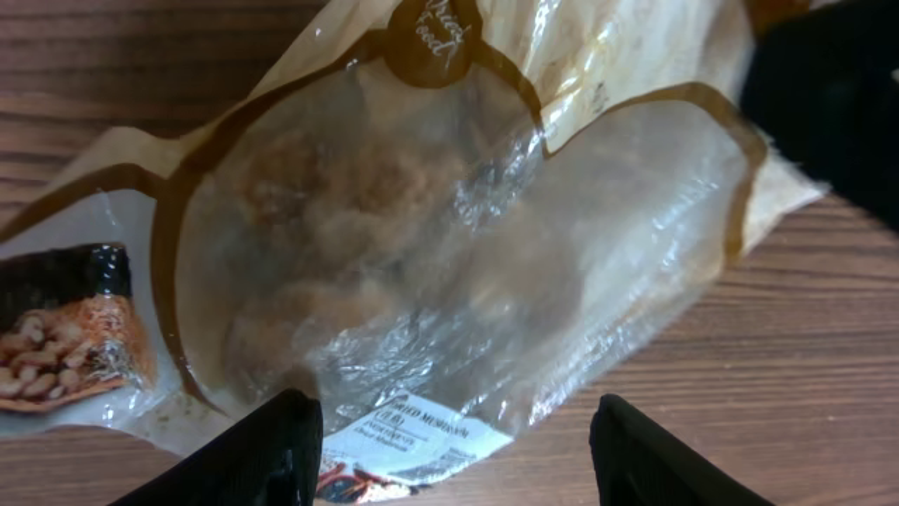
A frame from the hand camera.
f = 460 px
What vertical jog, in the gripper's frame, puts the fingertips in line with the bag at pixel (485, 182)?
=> Up: 0.039 m
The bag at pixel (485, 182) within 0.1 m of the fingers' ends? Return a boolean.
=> True
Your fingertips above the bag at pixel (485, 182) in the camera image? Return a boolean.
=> False
